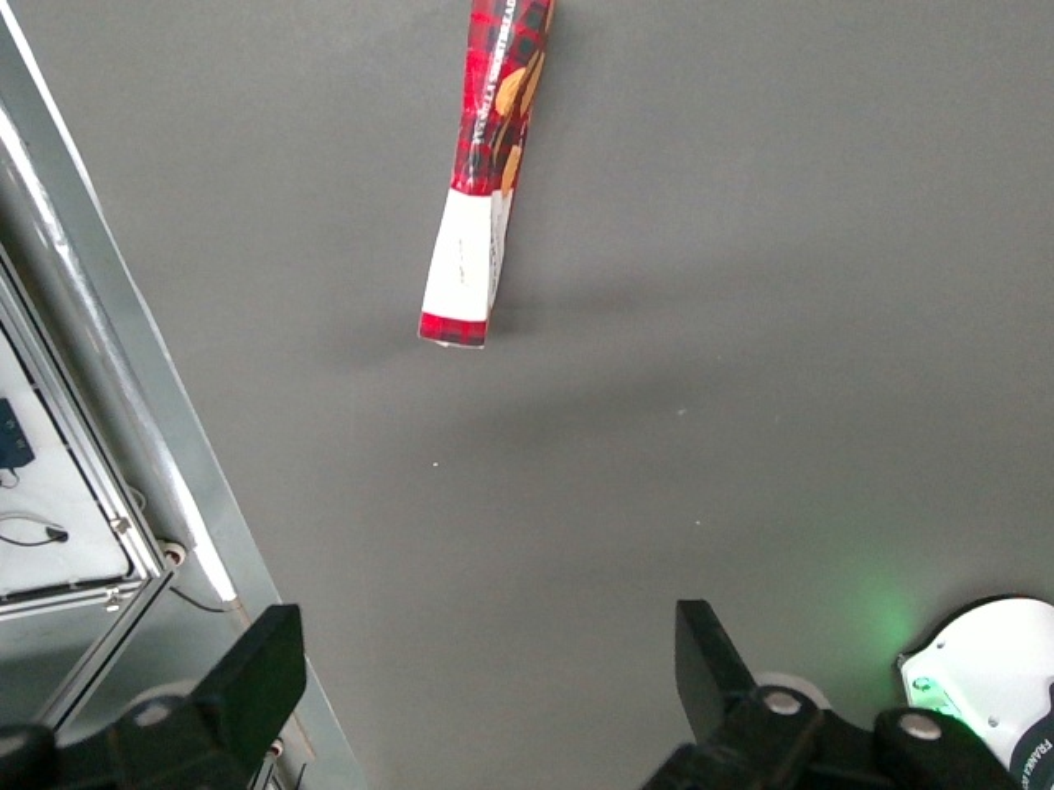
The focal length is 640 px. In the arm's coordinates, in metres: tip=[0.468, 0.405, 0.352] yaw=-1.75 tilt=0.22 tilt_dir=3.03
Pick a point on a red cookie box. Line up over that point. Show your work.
Red cookie box: at (486, 181)
Spot straight below the gripper: (505, 300)
Error right in the image: about -0.007 m
Error up in the image: about 0.092 m
Image right, in the arm's axes = (cos(yaw), sin(yaw)) = (cos(-1.75), sin(-1.75)) = (-0.178, -0.984)
Image up, in the arm's axes = (-sin(yaw), cos(yaw)) = (0.984, -0.178)
Move = error right * image right + error up * image up = -0.007 * (-0.178, -0.984) + 0.092 * (0.984, -0.178) = (0.092, -0.009) m
Target = tip + move = (0.468, 0.405) + (0.092, -0.009) = (0.560, 0.396) m
Length of the move = sqrt(0.092^2 + (-0.009)^2) = 0.092 m
Lined up before moving (within 0.02 m)? 0.092 >= 0.02, so no
